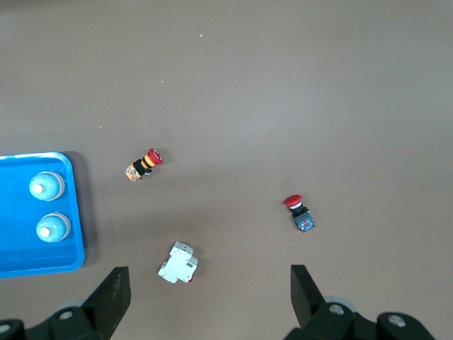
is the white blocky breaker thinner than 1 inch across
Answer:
no
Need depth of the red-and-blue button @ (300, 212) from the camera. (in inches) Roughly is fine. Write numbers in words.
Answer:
twenty-four inches
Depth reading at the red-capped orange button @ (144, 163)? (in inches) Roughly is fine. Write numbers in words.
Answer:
twenty-three inches
